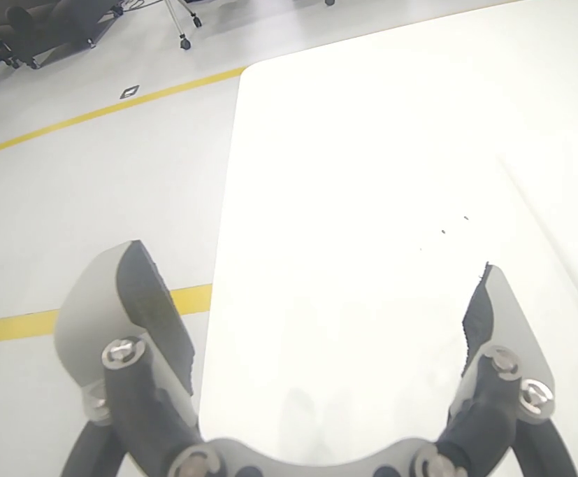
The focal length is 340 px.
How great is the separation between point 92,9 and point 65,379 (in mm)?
3092

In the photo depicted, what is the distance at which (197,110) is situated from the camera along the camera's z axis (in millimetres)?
1842

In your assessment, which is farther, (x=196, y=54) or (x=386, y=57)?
(x=196, y=54)

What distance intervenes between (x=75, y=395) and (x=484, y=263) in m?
1.309

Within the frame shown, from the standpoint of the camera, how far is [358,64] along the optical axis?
16.90 inches

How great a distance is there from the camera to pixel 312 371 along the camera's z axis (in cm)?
23.3

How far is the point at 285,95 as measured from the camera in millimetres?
433

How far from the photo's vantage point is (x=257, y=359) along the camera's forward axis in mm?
249

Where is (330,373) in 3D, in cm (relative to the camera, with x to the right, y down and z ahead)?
(2.9, 9.4, 22.8)

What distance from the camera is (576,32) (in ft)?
1.158

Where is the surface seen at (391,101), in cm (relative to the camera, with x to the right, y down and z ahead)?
(11.5, -15.4, 37.0)

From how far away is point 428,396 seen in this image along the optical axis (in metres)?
0.200

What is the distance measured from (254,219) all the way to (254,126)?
0.145 m

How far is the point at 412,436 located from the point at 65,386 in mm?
1302

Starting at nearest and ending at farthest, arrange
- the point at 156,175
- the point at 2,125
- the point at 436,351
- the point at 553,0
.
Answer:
the point at 436,351 → the point at 553,0 → the point at 156,175 → the point at 2,125

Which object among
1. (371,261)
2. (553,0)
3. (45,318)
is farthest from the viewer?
(45,318)

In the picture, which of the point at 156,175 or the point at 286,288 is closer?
the point at 286,288

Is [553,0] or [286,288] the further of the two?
[553,0]

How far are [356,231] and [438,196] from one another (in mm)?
79

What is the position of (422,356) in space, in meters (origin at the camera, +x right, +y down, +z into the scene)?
(0.090, 0.080, 0.215)

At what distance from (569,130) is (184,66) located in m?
2.339

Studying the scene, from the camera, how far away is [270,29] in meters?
2.189

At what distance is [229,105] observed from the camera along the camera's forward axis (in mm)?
1779
